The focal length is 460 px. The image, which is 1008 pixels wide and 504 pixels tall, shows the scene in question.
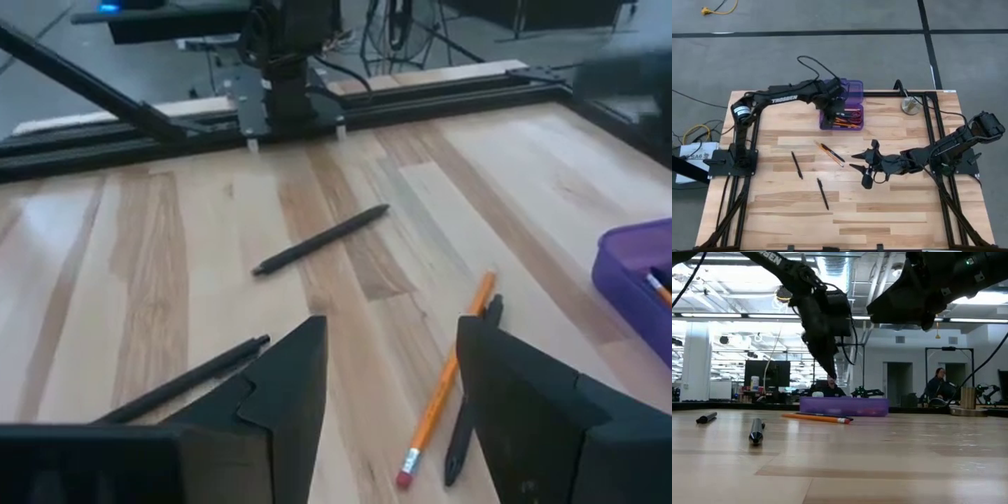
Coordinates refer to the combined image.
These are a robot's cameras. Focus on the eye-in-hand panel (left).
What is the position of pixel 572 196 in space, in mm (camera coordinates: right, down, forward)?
(229, -54, 433)

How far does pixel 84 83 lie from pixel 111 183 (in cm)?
10.3

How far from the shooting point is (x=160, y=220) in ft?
1.439

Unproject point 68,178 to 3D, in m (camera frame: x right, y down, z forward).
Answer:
(-0.297, -0.082, 0.516)

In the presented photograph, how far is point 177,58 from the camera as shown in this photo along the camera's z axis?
3.332m

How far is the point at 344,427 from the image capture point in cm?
26.2

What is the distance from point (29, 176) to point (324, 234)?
358 millimetres

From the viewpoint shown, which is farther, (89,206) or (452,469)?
(89,206)

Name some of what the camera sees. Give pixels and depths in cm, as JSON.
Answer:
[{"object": "pencil", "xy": [445, 381], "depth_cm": 27.6}]

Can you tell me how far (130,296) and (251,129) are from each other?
0.252m

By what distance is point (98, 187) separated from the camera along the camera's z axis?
49.5cm

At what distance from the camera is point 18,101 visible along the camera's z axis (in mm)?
3046

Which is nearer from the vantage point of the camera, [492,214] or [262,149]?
[492,214]

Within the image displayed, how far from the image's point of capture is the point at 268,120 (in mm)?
543

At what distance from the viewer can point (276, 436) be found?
61 millimetres

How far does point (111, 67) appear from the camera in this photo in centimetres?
319.3

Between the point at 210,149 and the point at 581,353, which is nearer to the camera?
the point at 581,353

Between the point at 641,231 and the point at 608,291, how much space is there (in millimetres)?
55
